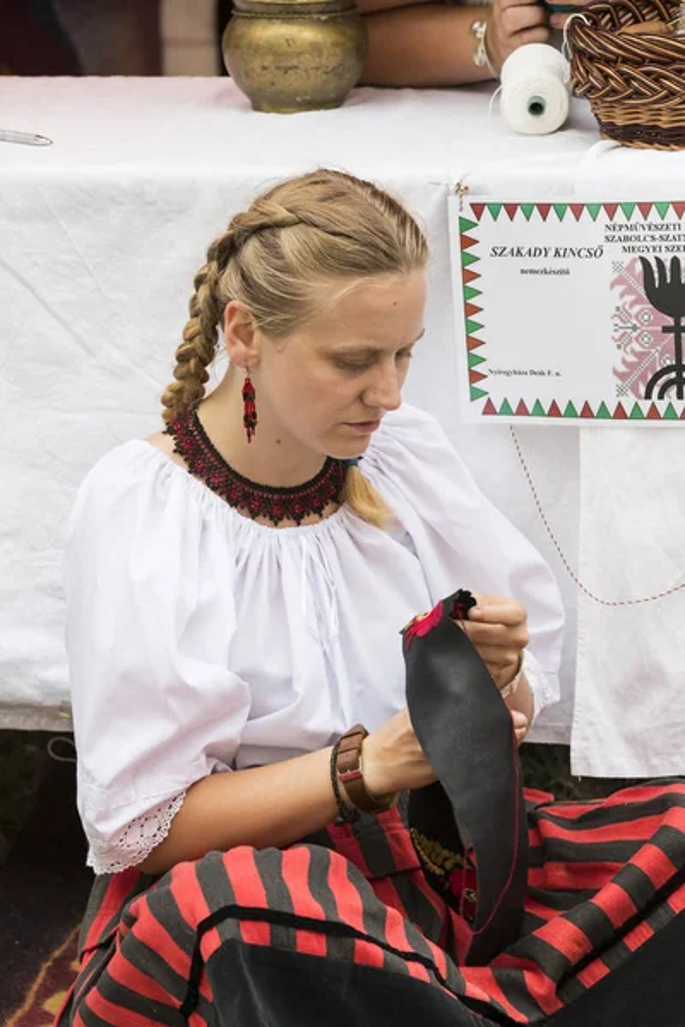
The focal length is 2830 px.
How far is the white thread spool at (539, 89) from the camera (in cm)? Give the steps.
Endpoints: (534, 43), (534, 135)
Real span ~ 8.3 cm
Span in pixels = 135 - 43 = 92 px
Distance = focal length * real span / span in pixels = 2830 * 8.3 / 92 = 255.3 cm
